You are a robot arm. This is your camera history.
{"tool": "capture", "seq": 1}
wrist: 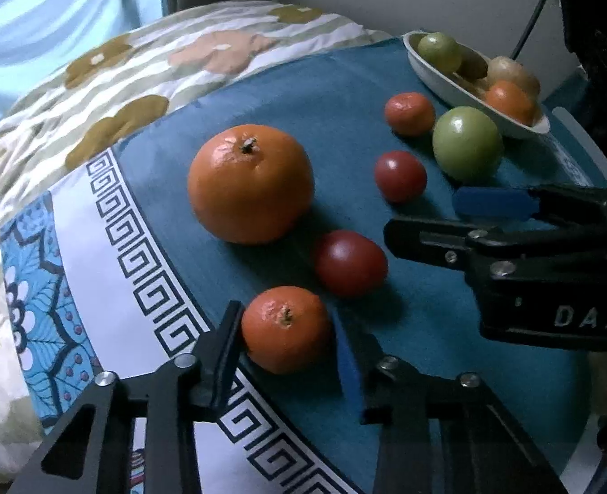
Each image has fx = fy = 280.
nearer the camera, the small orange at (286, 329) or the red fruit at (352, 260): the small orange
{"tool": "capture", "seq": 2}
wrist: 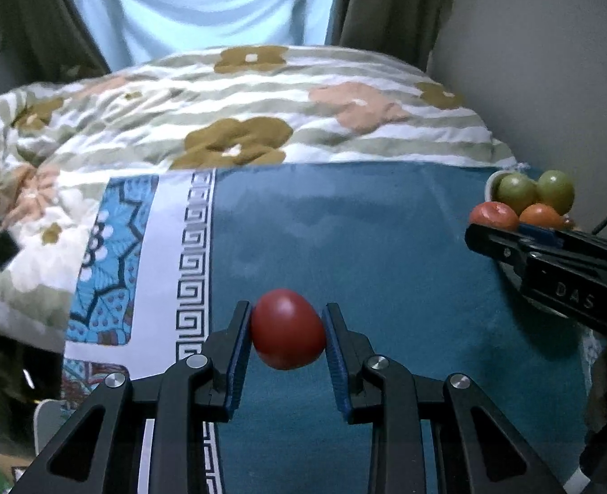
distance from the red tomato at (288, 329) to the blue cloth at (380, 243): 16 cm
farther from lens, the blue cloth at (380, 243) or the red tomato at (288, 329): the blue cloth
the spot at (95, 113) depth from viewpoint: 62 cm
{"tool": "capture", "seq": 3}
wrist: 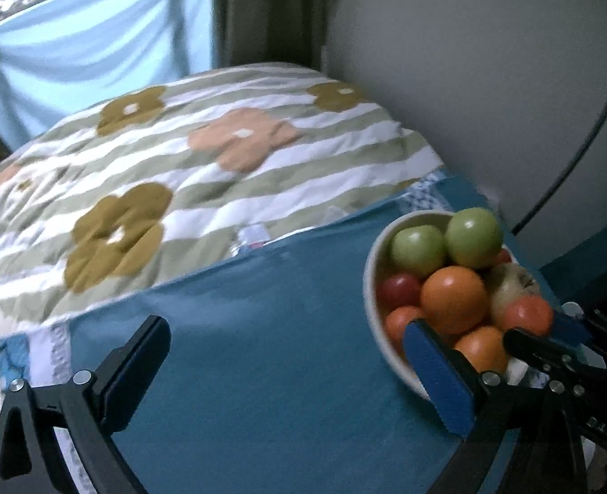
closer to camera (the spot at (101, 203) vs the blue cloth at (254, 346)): the blue cloth at (254, 346)
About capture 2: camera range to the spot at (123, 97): 66 cm
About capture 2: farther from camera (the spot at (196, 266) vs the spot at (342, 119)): the spot at (342, 119)
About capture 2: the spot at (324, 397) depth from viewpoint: 17 cm
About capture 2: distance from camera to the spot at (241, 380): 8 cm
